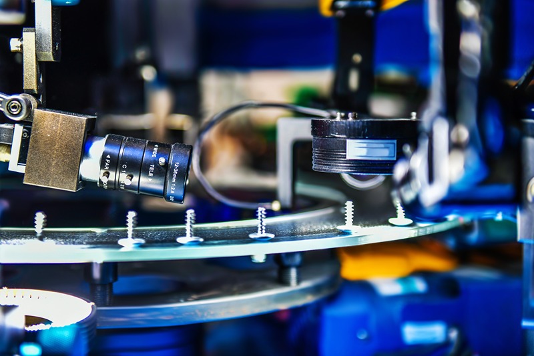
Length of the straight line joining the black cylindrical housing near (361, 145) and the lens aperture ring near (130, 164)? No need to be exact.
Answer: Around 14 cm, point to point.
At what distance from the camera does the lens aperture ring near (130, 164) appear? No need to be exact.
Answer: 54 cm.
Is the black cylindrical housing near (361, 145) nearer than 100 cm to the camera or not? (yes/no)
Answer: yes
